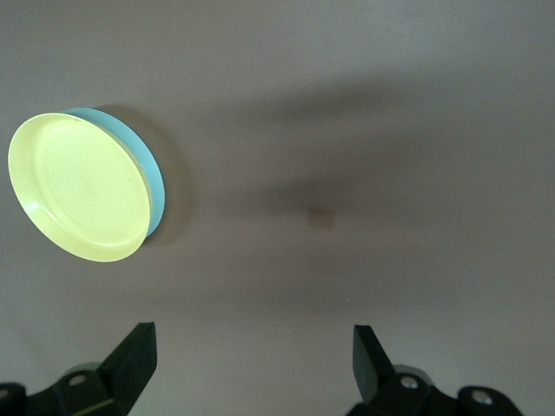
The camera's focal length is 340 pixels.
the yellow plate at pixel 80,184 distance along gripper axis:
0.248m
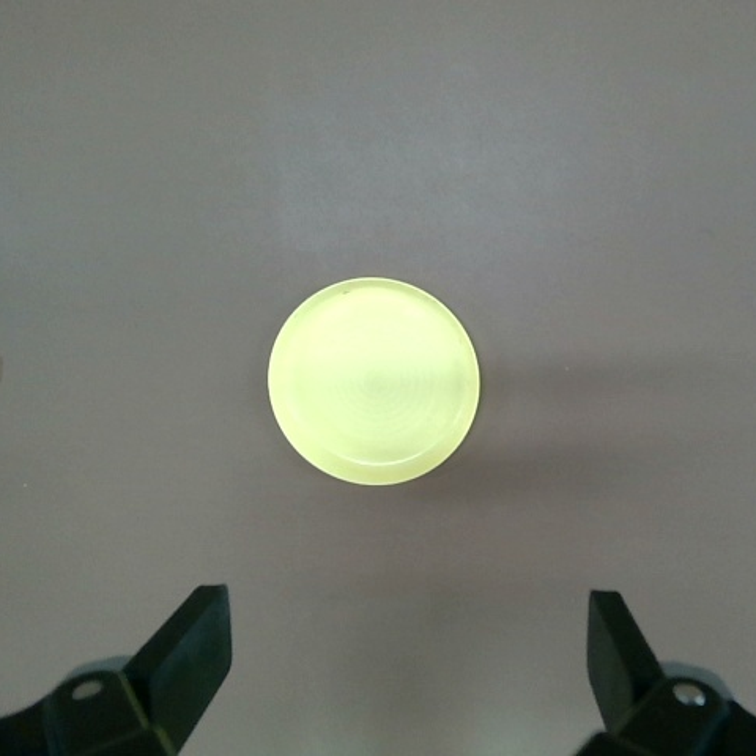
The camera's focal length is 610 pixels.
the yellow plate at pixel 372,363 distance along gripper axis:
0.391m
